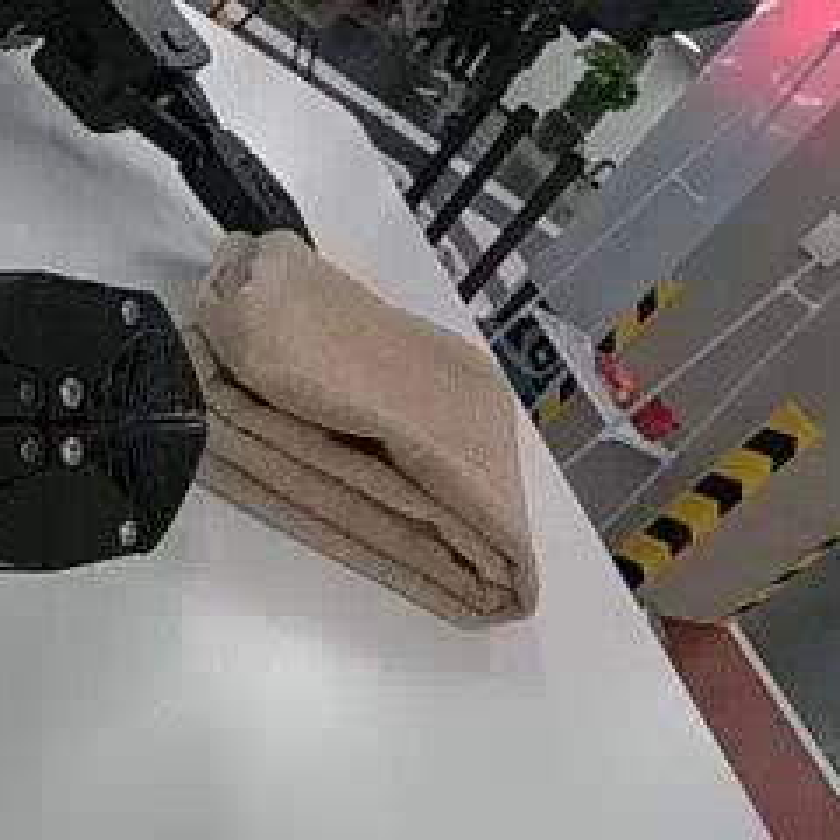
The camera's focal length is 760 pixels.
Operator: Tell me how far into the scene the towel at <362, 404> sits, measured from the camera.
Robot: 30.7 cm
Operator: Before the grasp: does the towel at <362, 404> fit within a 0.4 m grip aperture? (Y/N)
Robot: Y
